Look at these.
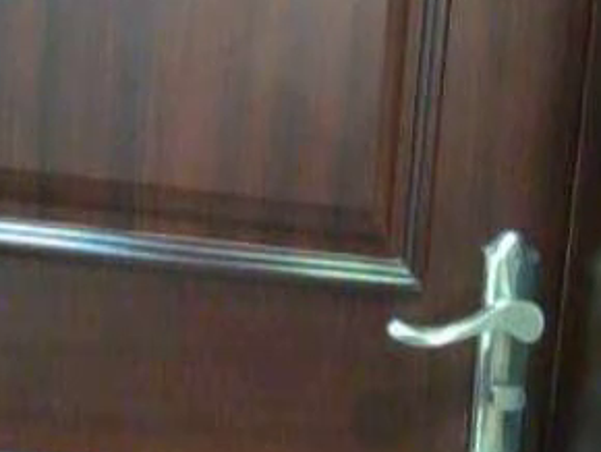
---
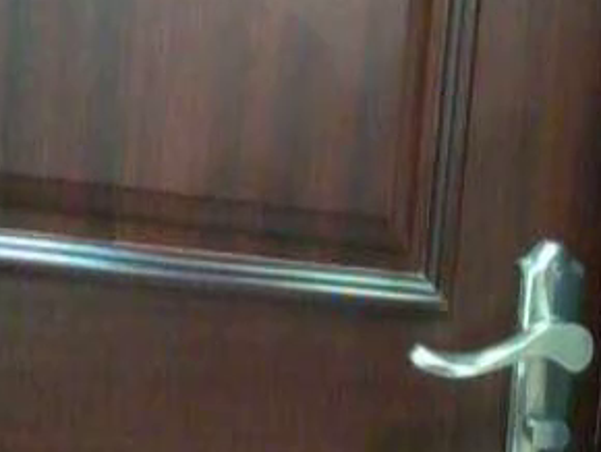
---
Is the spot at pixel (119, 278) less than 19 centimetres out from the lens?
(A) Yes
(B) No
B
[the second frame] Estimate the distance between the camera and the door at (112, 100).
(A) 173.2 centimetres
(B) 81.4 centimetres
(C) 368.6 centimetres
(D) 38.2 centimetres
D
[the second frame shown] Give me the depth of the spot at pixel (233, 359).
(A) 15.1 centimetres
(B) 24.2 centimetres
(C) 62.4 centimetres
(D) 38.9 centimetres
D
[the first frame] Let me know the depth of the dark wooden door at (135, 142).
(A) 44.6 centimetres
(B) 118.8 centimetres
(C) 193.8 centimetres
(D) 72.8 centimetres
A
